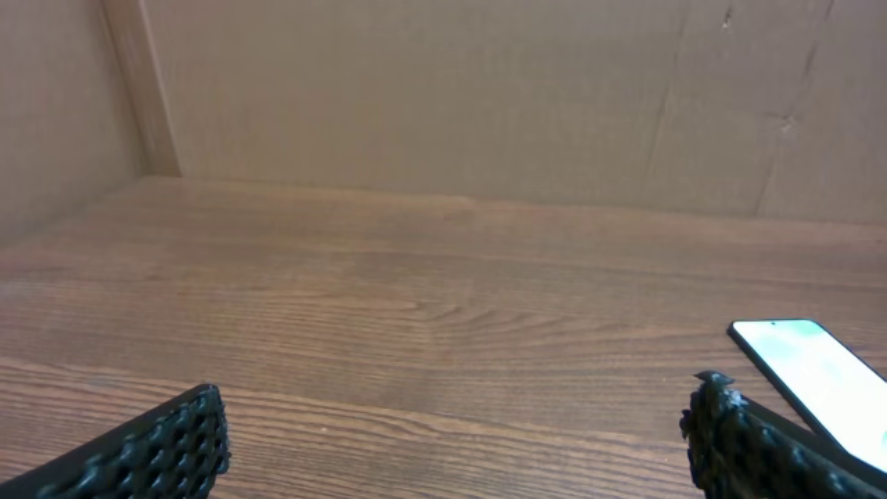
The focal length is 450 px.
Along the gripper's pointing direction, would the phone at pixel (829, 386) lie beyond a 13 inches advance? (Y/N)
N
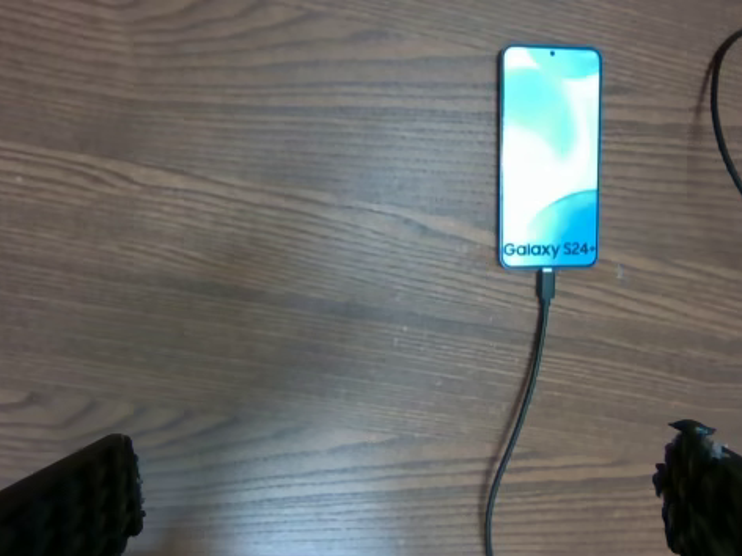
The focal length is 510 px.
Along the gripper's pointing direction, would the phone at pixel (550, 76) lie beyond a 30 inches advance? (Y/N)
N
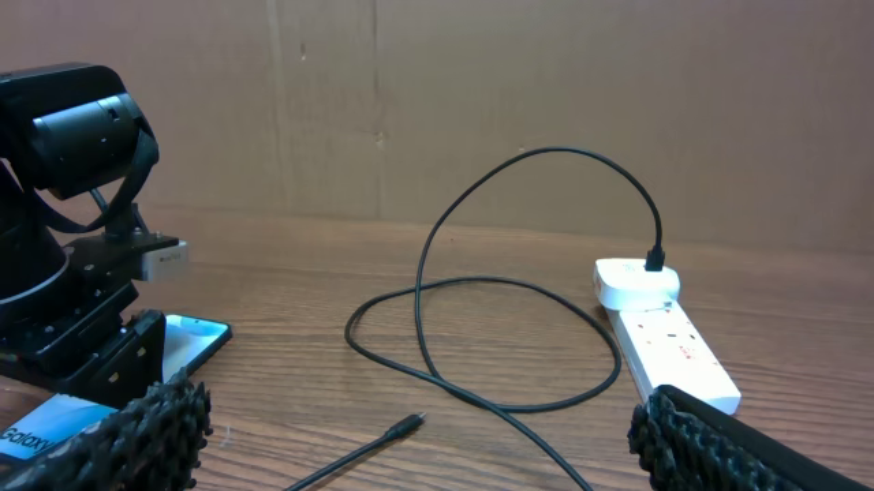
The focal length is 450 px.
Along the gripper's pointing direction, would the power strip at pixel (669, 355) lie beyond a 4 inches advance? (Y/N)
Y
